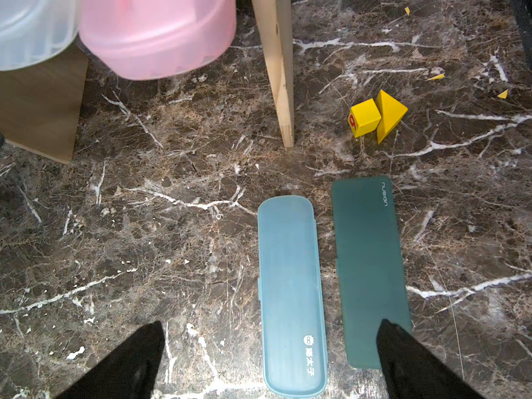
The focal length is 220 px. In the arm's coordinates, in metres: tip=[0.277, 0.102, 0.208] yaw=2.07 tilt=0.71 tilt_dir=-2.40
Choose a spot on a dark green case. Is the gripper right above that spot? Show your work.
Dark green case: at (371, 273)
Spot straight below the gripper: (299, 284)
Gap right in the image ≈ 0.082 m
Gap up in the image ≈ 0.013 m
Image right, in the arm's axes = (cos(yaw), sin(yaw)) = (cos(2.07), sin(2.07)) = (-0.479, 0.878)
Image up, in the arm's axes = (-sin(yaw), cos(yaw)) = (-0.878, -0.479)
Move = gap right * image right + gap up * image up = 0.082 * (-0.479, 0.878) + 0.013 * (-0.878, -0.479) = (-0.051, 0.066) m
New position = tip + move = (0.277, 0.102) + (-0.051, 0.066) = (0.226, 0.168) m
Distance to move = sqrt((-0.051)^2 + 0.066^2) = 0.083 m
Lined up (within 0.02 m)? 0.083 >= 0.02, so no
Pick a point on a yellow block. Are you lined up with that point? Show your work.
Yellow block: at (364, 117)
Spot straight below the gripper: (299, 284)
Gap right in the image ≈ 0.088 m
Gap up in the image ≈ 0.191 m
Image right, in the arm's axes = (cos(yaw), sin(yaw)) = (cos(2.07), sin(2.07)) = (-0.479, 0.878)
Image up, in the arm's axes = (-sin(yaw), cos(yaw)) = (-0.878, -0.479)
Move = gap right * image right + gap up * image up = 0.088 * (-0.479, 0.878) + 0.191 * (-0.878, -0.479) = (-0.210, -0.014) m
New position = tip + move = (0.277, 0.102) + (-0.210, -0.014) = (0.067, 0.088) m
Distance to move = sqrt((-0.210)^2 + (-0.014)^2) = 0.210 m
Lined up (within 0.02 m)? 0.210 >= 0.02, so no
